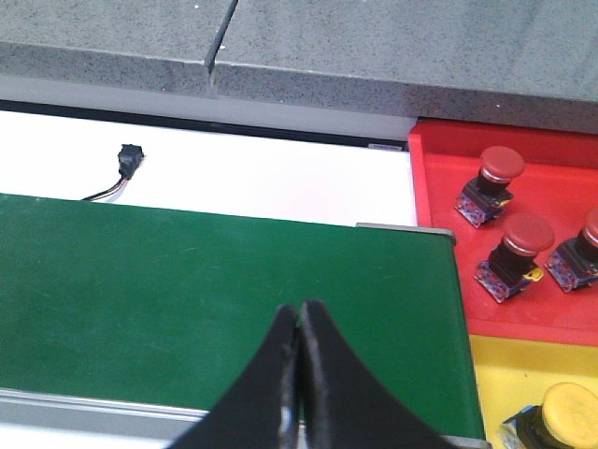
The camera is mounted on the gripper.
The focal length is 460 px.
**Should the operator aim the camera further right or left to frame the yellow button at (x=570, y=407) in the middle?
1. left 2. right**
2.

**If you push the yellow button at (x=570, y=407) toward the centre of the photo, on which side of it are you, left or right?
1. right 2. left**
1.

